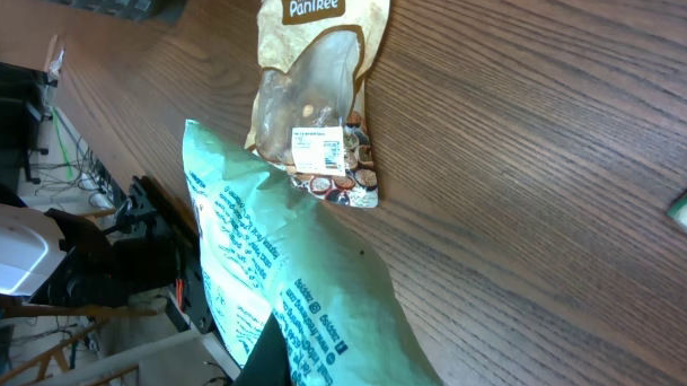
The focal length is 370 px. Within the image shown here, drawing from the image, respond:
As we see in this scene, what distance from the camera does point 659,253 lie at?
20.7cm

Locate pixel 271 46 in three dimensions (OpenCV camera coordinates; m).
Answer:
(-0.069, -0.139, 0.344)

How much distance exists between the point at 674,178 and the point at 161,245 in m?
0.45

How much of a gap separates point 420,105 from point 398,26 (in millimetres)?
69

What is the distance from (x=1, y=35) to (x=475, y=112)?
2.798 ft

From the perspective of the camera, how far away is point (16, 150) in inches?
142.12

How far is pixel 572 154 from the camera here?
0.753ft

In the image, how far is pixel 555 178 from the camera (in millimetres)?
235

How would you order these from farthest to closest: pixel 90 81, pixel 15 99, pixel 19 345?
1. pixel 15 99
2. pixel 19 345
3. pixel 90 81

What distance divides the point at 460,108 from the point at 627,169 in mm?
107

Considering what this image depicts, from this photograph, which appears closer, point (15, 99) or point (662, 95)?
point (662, 95)

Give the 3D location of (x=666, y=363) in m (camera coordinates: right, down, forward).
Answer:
(0.179, 0.095, 0.207)

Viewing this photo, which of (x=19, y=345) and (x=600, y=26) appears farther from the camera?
(x=19, y=345)

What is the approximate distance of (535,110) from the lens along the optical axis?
0.24m

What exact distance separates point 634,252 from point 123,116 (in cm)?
65.5

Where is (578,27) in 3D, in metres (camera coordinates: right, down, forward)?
(0.144, -0.102, 0.226)

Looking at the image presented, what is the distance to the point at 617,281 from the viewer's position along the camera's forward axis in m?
0.22

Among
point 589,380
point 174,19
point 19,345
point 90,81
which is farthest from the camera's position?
point 19,345

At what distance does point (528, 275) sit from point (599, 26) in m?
0.16

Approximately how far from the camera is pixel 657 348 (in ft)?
0.68

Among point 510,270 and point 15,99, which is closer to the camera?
point 510,270

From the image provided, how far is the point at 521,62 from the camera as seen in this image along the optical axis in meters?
0.24

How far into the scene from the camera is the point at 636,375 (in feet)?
0.70
